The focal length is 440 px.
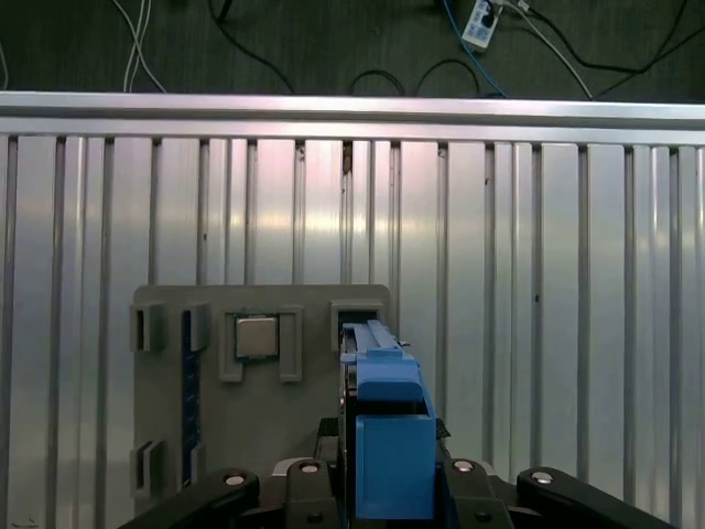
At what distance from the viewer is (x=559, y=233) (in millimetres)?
368

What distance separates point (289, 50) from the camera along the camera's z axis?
121.3 centimetres

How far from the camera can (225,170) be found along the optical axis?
0.366 metres

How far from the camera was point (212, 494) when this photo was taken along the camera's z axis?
0.101 metres

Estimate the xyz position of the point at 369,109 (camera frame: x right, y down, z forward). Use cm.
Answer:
(1.6, -13.4, 36.5)

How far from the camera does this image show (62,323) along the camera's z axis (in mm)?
359

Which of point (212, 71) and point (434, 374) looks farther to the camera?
point (212, 71)

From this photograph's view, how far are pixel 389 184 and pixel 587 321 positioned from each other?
20.4cm

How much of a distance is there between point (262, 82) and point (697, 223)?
3.636 feet

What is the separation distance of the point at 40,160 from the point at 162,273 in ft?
0.461

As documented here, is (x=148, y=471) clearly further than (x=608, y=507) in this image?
Yes

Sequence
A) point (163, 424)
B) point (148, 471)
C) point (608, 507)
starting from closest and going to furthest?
point (608, 507), point (148, 471), point (163, 424)

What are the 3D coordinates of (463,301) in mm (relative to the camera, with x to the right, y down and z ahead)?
(94, 27, 365)

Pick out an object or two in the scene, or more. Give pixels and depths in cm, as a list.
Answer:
- thin blue-edged memory stick (190,386): 33.4 cm
- blue plastic bracket (390,441): 11.6 cm
- small square processor chip (256,336): 34.4 cm

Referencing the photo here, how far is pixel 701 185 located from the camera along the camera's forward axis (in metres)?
0.371

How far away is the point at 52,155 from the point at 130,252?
0.345ft

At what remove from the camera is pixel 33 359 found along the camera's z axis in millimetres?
357

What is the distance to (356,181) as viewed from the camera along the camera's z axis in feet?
1.203
